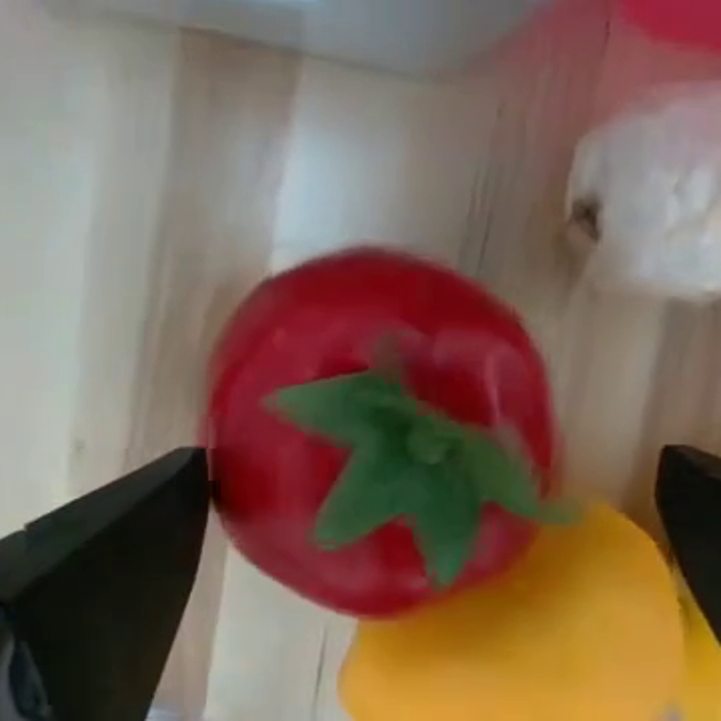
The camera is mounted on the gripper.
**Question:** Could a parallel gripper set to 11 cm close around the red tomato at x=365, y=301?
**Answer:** Yes.

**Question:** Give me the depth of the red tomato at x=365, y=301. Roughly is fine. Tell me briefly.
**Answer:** It's about 10 cm away.

